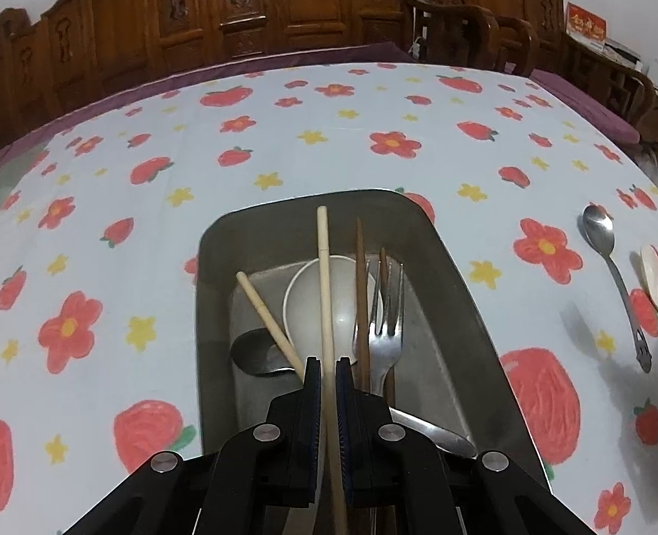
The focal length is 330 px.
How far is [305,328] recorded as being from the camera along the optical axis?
0.163 m

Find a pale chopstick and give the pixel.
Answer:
[325,285]

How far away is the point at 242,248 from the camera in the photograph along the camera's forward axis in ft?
0.623

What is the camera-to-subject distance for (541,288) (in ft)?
0.679

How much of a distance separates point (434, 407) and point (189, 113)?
457mm

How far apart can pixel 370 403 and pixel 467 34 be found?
91.4 cm

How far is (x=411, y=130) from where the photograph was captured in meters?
0.344

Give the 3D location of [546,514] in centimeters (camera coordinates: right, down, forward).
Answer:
(4.5, 5.0, 4.3)

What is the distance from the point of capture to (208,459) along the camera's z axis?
0.072m

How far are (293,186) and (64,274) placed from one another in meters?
0.222

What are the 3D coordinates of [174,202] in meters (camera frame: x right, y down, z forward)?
(-0.139, -0.060, 0.272)

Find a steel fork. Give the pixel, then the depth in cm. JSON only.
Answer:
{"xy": [386, 312], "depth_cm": 18.0}

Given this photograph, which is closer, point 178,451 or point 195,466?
point 195,466

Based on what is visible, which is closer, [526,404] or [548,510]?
[548,510]

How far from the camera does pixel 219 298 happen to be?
17.7 cm

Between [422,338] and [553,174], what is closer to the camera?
[422,338]

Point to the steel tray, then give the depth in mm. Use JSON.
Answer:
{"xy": [465, 296], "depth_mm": 142}

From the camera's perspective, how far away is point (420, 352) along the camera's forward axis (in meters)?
0.179

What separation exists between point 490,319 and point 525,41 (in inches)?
31.69

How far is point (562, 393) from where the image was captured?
0.156 meters
